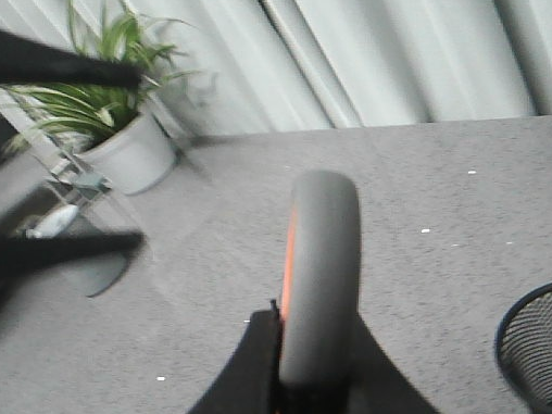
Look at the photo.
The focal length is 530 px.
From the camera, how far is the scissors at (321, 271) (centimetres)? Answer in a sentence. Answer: Looking through the camera, the scissors at (321, 271) is about 7.7 centimetres away.
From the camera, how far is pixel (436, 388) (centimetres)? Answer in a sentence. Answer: Looking through the camera, pixel (436, 388) is about 42.0 centimetres away.
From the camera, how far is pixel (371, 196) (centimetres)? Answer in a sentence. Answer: Looking through the camera, pixel (371, 196) is about 67.7 centimetres away.
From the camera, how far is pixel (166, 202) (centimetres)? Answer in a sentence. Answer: Looking through the camera, pixel (166, 202) is about 104.9 centimetres away.
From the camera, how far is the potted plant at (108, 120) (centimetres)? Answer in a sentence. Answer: Looking through the camera, the potted plant at (108, 120) is about 109.4 centimetres away.
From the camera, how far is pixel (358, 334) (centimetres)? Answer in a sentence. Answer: Looking through the camera, pixel (358, 334) is about 9.8 centimetres away.
